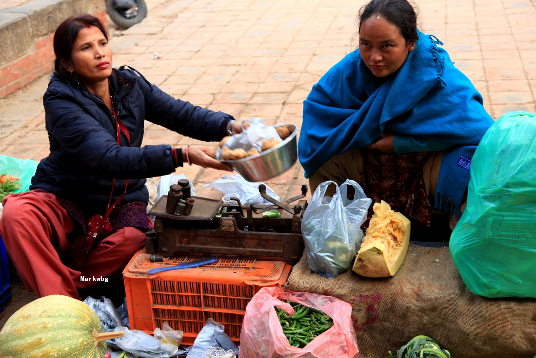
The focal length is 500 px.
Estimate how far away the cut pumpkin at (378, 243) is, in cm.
253.3
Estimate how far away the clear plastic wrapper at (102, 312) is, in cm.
279.7
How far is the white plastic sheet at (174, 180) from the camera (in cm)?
372.0
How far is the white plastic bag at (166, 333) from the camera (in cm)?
266.8
